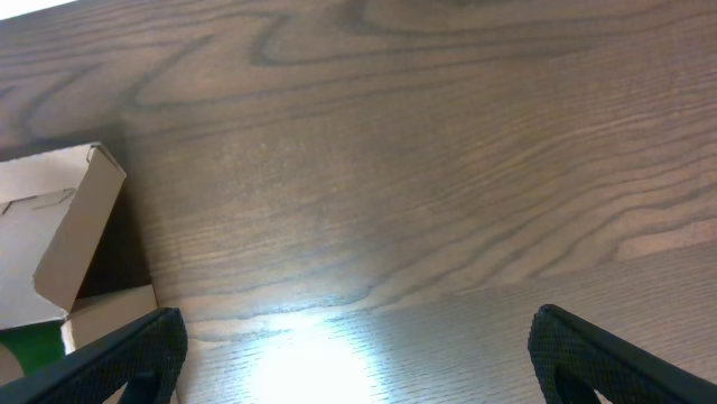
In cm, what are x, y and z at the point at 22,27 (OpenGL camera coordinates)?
(-32.2, 16.7, -35.0)

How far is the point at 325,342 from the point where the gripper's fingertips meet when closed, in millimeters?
267

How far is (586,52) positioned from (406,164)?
0.625ft

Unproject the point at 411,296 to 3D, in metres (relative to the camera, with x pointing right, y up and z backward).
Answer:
(0.052, -0.089, -0.336)

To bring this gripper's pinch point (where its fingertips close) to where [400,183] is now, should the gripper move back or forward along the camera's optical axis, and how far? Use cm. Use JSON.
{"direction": "forward", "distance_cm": 24.0}

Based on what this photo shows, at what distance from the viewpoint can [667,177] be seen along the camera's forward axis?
0.323 metres

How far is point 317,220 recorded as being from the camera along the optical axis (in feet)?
1.112

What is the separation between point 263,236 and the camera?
34.2cm

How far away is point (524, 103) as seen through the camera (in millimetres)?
328

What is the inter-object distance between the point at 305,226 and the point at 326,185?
0.043 m

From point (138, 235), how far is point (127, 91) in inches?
5.44

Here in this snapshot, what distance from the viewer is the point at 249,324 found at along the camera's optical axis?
1.129 feet

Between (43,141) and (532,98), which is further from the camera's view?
(43,141)

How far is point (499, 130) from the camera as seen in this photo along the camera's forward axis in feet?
1.081

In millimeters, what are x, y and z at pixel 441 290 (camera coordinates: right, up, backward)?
(80, -82, -335)

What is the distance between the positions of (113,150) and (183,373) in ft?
0.738

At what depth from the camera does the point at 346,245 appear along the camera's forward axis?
0.338 metres

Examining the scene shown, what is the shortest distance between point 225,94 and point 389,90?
153mm

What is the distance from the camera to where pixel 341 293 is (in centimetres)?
33.9

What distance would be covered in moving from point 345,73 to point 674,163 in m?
0.307

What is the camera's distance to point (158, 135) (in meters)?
0.345

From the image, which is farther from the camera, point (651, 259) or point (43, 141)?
point (43, 141)

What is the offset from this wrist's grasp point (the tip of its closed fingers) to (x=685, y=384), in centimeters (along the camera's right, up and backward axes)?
(5.1, 0.7, 3.9)

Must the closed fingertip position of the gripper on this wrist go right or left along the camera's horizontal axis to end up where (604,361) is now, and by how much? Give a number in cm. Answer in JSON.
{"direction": "right", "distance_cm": 4.7}
